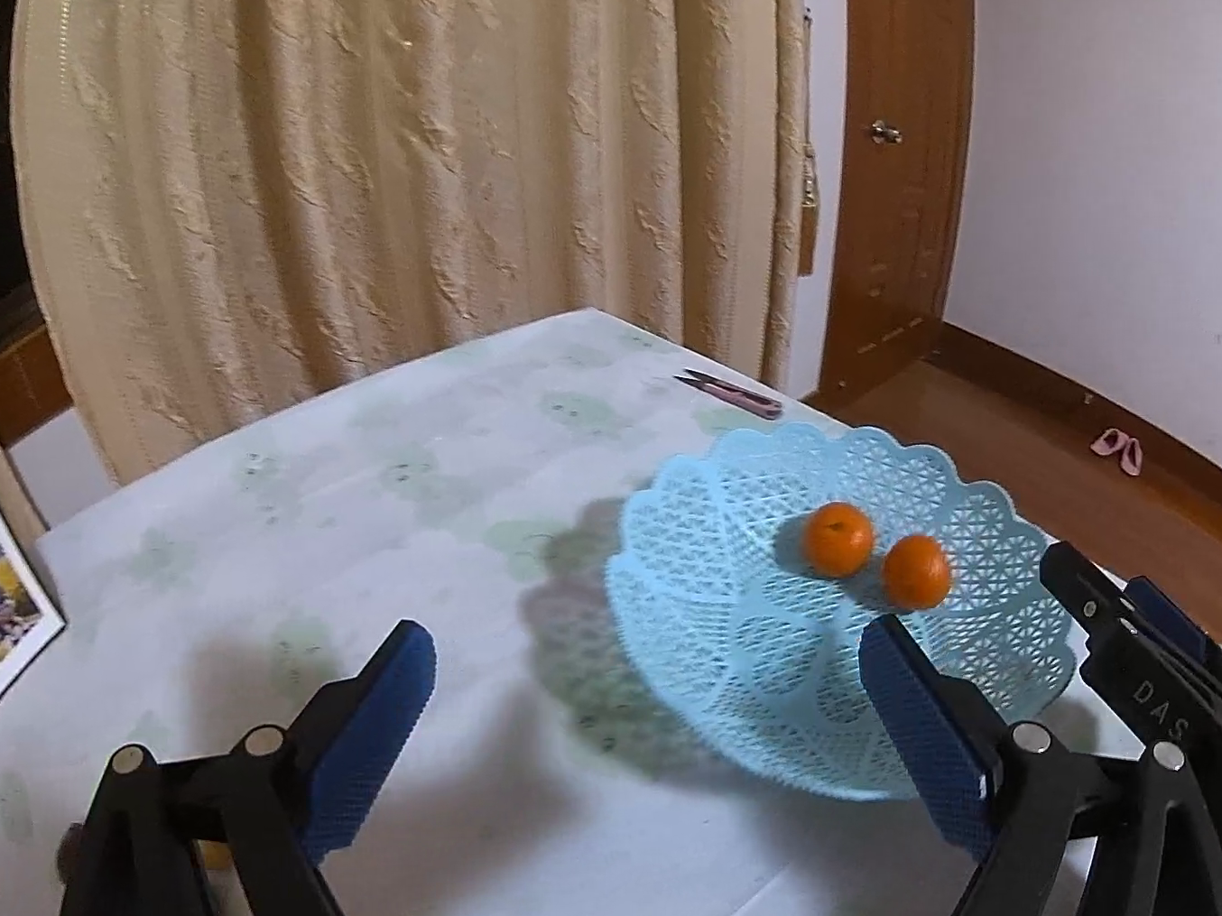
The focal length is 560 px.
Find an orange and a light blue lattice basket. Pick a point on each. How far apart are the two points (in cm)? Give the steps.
Orange: at (840, 533), depth ≈ 26.5 cm
Light blue lattice basket: at (735, 635), depth ≈ 25.4 cm
Offset in the image plane ≈ 7.2 cm
Depth offset = 26.5 − 25.4 = 1.1 cm
Straight-line distance = √(offset in the image plane² + depth offset²) = √(7.2² + 1.1²) = 7.3 cm
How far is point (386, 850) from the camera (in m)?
0.165
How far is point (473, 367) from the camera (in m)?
0.482
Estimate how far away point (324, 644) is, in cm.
24.7
